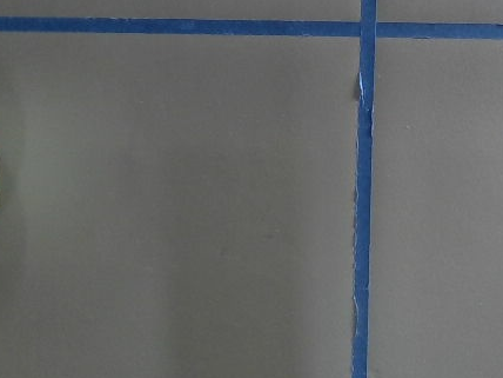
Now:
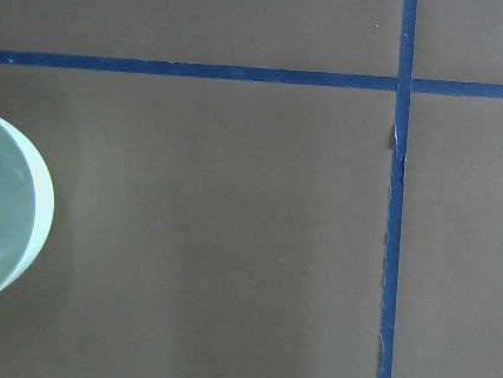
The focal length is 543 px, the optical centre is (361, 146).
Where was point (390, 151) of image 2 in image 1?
[356, 102]
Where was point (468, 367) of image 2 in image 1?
[449, 327]
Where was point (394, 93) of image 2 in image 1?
[357, 39]
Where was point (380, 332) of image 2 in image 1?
[354, 295]
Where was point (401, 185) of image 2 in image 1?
[369, 138]
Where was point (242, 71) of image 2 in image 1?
[192, 24]
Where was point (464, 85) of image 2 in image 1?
[433, 26]
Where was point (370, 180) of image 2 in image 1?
[336, 135]
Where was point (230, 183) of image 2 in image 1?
[187, 145]
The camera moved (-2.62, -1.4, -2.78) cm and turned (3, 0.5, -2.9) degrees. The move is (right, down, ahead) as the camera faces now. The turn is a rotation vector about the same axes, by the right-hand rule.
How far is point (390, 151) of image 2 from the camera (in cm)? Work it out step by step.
In image 1: (356, 102)
Lens distortion: small
Without the rotation = (356, 102) rotated by (-3, -0.5, 2.9) degrees = (353, 130)
Parallax in x = 353 - 390 = -37 px
Pixels from centre = 353 - 361 = -8 px
Depth = (focal length × move right - pixels from centre × move ahead) / parallax = (543 × (-2.62) - (-8) × (-2.78)) / (-37) = (-1422.66 - 22.24) / (-37) = -1444.9 / (-37) = 39.1 cm
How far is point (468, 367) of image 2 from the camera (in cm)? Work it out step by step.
In image 1: (449, 327)
Lens distortion: small
Without the rotation = (449, 327) rotated by (-3, -0.5, 2.9) degrees = (436, 363)
Parallax in x = 436 - 468 = -32 px
Pixels from centre = 436 - 361 = 75 px
Depth = (focal length × move right - pixels from centre × move ahead) / parallax = (543 × (-2.62) - 75 × (-2.78)) / (-32) = (-1422.66 - (-208.5)) / (-32) = -1214.16 / (-32) = 37.9 cm
